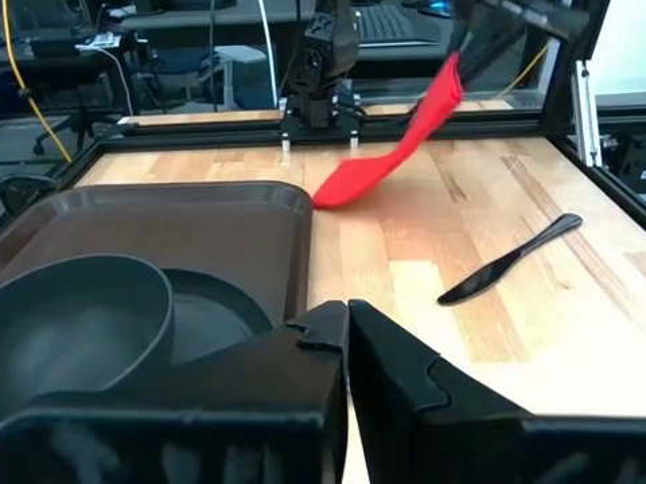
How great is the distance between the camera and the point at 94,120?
254.5 cm

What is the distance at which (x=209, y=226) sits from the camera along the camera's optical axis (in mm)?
513

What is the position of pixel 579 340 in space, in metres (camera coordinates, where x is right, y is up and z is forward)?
(0.209, -0.081, 0.369)

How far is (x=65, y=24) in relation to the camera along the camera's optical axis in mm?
1886

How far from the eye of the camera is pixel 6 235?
45.9 centimetres

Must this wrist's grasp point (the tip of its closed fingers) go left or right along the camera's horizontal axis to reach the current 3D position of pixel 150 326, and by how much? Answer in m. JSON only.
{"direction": "left", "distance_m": 0.134}

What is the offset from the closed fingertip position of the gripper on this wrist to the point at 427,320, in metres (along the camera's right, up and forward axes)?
(0.089, -0.049, 0.280)

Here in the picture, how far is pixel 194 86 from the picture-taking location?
267.6cm

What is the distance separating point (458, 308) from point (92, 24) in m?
2.116

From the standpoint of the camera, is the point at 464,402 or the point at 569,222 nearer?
the point at 464,402

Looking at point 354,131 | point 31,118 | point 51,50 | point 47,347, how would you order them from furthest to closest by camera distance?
point 31,118 → point 51,50 → point 354,131 → point 47,347

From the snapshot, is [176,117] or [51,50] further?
[51,50]

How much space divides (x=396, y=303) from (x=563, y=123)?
47.5 cm

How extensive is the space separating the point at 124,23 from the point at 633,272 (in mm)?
1050

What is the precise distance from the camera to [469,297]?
16.20 inches

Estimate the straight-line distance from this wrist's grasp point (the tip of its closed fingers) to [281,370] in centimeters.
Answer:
4.2

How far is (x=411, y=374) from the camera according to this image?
0.228ft

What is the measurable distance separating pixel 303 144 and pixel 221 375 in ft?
2.156

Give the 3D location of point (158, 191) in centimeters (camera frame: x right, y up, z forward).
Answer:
(-21.7, 6.6, 55.9)

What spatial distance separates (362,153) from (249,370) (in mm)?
634

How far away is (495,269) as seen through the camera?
1.445 ft

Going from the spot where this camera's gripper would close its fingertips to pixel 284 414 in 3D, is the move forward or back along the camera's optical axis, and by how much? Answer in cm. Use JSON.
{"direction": "back", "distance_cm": 7.4}

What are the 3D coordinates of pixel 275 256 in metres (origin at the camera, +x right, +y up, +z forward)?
(-0.052, -0.015, 0.464)

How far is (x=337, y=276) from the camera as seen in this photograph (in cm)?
43.9

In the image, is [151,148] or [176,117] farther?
[176,117]

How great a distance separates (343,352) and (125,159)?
702 millimetres

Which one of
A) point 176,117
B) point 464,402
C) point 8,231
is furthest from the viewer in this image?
point 176,117
